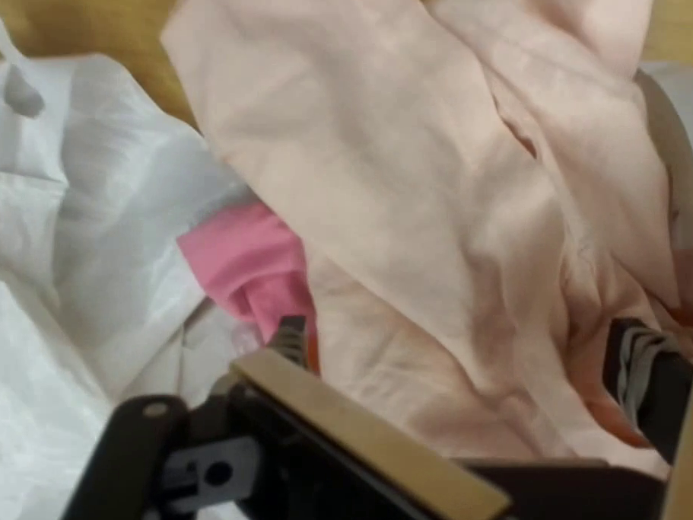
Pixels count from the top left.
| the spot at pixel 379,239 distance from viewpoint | 19.4 centimetres |
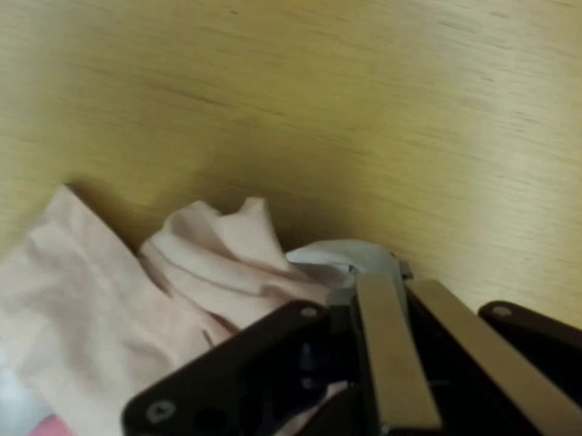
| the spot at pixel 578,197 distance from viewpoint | 22.8 centimetres |
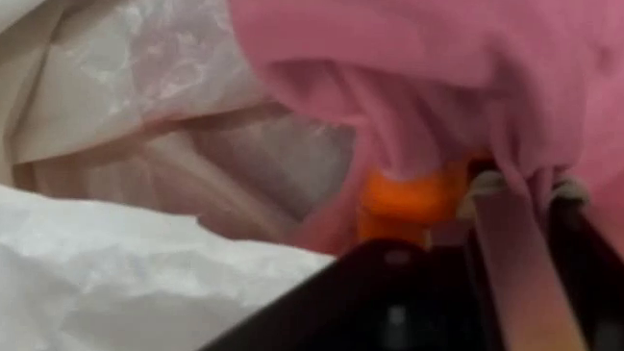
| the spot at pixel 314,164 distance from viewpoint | 24.3 centimetres |
